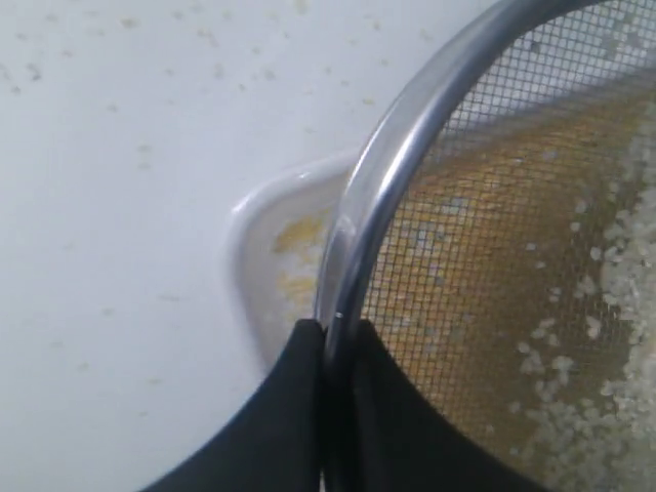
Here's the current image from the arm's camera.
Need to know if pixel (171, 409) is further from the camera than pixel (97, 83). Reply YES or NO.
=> YES
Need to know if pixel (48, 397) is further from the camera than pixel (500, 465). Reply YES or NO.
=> YES
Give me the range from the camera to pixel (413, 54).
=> 17.9 cm
